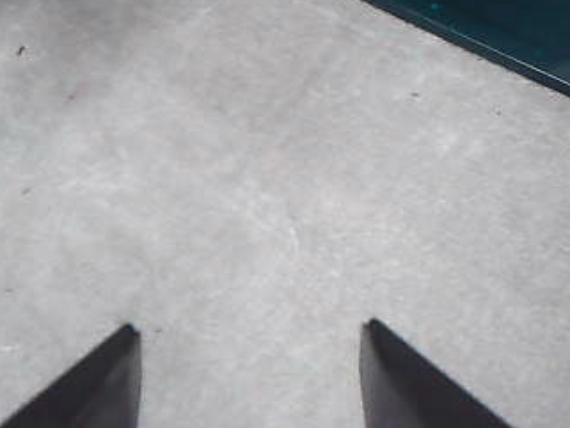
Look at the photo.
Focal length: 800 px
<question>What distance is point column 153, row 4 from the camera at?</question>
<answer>Roughly 0.380 meters</answer>
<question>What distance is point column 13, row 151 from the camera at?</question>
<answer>Roughly 0.371 meters</answer>
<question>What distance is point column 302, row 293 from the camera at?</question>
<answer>Roughly 0.317 meters</answer>
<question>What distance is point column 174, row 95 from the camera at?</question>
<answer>Roughly 0.360 meters</answer>
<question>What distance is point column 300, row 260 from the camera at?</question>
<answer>Roughly 0.322 meters</answer>
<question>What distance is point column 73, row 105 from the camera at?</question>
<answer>Roughly 0.371 meters</answer>
